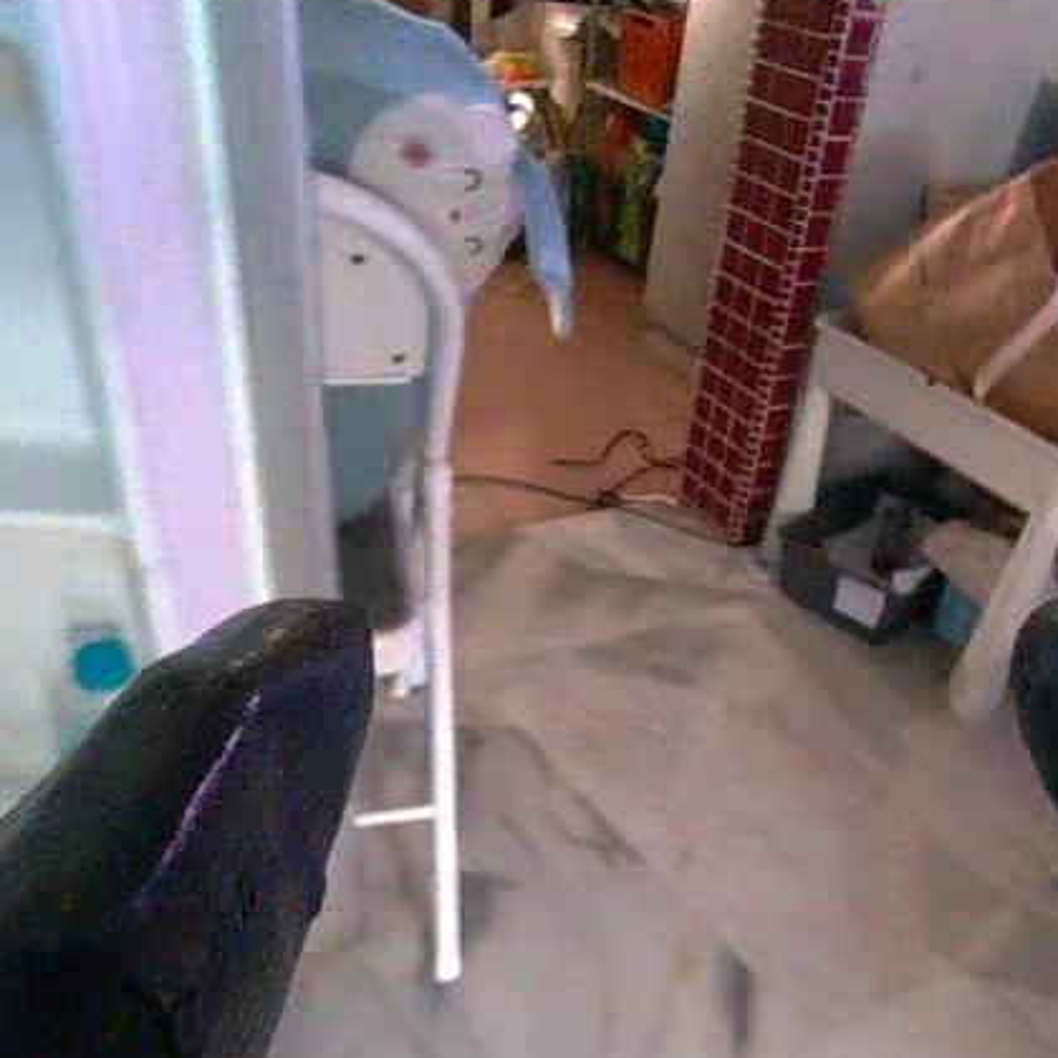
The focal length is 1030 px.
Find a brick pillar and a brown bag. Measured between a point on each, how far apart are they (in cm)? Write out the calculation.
Brick pillar: at (819, 26), depth ≈ 129.4 cm
Brown bag: at (998, 329), depth ≈ 119.2 cm
Gap in the image plane ≈ 45.1 cm
Depth gap = 129.4 − 119.2 = 10.2 cm
Distance = √(gap in the image plane² + depth gap²) = √(45.1² + 10.2²) = 46.2 cm
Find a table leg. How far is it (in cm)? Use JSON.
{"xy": [1044, 544], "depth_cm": 123.5}
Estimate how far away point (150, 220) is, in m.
0.403
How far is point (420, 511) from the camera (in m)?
0.828
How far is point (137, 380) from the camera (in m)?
0.417
